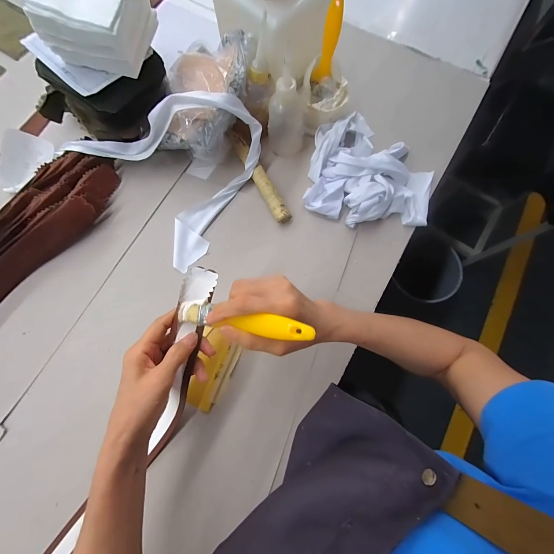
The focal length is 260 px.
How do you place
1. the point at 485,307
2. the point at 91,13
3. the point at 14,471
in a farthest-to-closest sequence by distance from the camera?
the point at 485,307 → the point at 14,471 → the point at 91,13

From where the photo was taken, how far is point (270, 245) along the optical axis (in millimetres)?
445

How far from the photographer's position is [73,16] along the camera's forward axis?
0.995ft

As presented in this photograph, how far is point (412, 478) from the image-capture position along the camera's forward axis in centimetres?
21.5

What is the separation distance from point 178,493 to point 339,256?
15.80 inches

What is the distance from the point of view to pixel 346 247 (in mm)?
432

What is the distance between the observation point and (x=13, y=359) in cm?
39.2

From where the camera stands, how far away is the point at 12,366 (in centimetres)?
38.9

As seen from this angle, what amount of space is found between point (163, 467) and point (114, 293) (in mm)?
264

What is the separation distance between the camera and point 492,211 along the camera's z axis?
1114 mm

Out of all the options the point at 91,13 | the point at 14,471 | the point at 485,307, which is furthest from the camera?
the point at 485,307

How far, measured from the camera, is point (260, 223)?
453 mm

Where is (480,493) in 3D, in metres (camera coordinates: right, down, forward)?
(0.142, 0.152, 0.181)

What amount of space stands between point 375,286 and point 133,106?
1.652ft

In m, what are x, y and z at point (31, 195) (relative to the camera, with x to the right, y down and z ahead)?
(-0.397, -0.132, 0.420)

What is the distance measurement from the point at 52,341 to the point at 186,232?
266mm

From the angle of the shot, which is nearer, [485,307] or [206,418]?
[206,418]

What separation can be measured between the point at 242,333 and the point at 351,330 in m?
0.135

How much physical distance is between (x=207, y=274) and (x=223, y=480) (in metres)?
0.274

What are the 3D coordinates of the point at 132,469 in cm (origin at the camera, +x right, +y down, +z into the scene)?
(-13.8, 18.5, 24.9)

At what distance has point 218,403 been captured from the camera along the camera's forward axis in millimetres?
373

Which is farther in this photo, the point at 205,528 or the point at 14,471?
the point at 14,471
